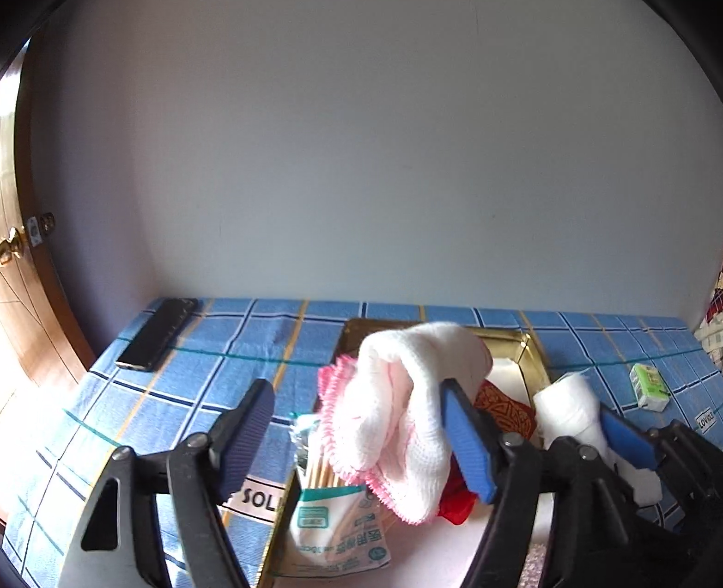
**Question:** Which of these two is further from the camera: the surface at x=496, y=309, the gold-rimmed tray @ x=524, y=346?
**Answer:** surface at x=496, y=309

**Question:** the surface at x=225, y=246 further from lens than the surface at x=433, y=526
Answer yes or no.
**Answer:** yes

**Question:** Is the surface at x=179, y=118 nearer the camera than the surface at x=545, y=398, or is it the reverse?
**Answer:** surface at x=545, y=398

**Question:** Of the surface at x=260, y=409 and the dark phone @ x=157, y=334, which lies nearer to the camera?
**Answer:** surface at x=260, y=409

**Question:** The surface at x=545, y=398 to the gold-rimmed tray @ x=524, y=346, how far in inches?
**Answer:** 3.2

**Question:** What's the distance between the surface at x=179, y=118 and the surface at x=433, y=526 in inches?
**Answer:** 20.8

